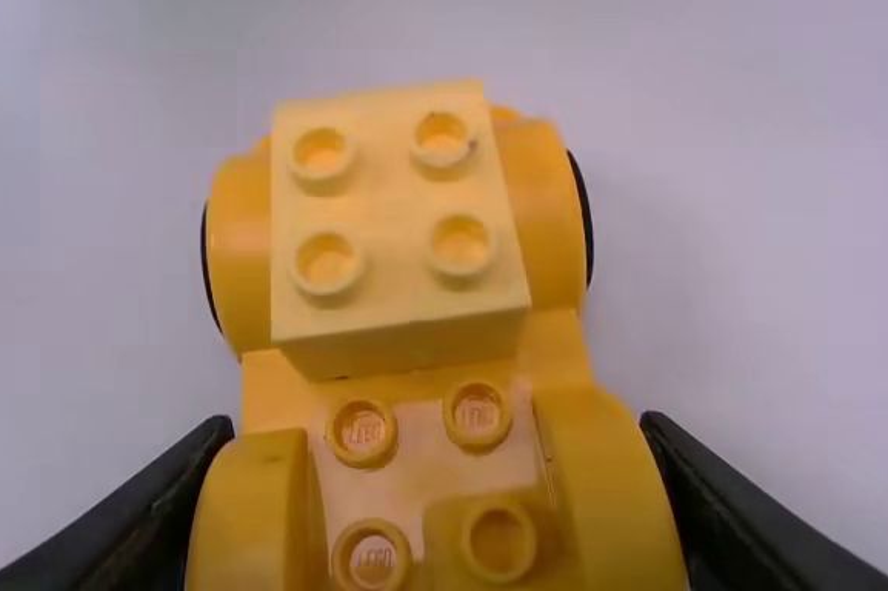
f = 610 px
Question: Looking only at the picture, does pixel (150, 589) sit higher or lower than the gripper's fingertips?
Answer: lower

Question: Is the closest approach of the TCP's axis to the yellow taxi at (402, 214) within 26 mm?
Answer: no

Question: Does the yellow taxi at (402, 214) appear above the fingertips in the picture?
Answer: yes

